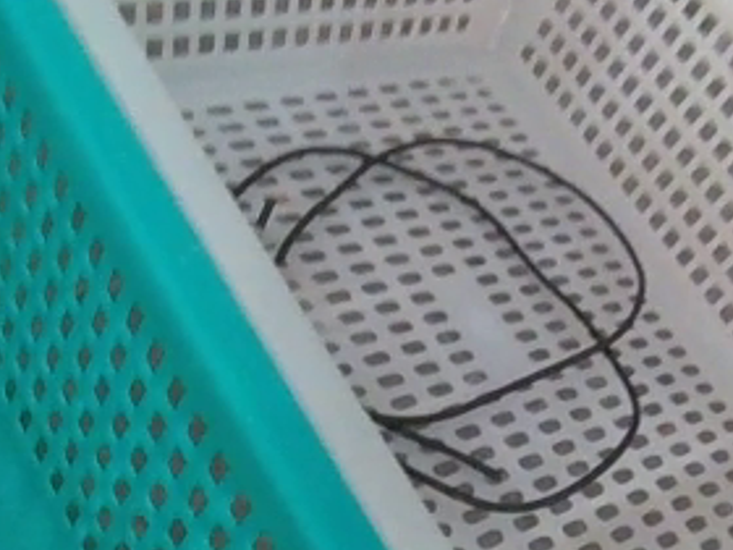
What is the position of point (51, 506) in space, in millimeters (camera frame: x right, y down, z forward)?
(-86, 64, 294)

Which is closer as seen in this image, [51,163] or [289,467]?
[289,467]

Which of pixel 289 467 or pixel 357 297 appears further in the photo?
pixel 357 297

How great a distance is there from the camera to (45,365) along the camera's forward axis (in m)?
0.29

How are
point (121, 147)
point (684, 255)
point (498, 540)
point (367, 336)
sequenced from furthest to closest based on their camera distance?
point (684, 255), point (367, 336), point (498, 540), point (121, 147)

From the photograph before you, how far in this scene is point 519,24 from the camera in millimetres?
486

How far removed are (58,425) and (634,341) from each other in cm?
22.6

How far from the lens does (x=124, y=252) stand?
24.9 cm

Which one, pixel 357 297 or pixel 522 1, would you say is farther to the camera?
pixel 522 1

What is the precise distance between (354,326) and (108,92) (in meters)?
0.13

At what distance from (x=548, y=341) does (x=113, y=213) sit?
197mm

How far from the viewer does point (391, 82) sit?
0.47 m

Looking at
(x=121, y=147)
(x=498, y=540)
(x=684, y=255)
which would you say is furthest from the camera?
(x=684, y=255)

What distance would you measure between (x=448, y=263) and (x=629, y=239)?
91 millimetres

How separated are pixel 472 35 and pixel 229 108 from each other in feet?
0.42

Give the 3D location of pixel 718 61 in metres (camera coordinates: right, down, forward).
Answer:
(0.142, -0.087, 0.413)

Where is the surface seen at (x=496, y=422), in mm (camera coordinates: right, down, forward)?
(46, 52, 362)

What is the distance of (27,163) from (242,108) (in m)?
0.16

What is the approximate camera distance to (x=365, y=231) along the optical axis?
1.326 feet

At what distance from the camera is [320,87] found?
45.1cm

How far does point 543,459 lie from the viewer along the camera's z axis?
358 mm

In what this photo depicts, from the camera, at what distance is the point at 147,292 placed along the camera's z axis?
24.3 cm

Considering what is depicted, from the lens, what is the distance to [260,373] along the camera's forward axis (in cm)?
22.8
